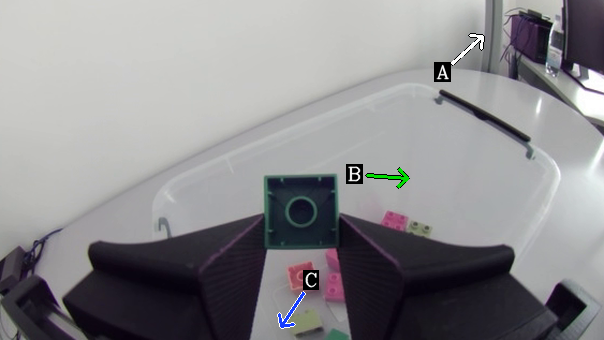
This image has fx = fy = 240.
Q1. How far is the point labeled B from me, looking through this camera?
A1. about 11.0 inches

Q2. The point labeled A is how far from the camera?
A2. about 35.6 inches

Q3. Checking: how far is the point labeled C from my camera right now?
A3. about 9.3 inches

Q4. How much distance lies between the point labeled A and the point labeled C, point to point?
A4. about 59.4 inches

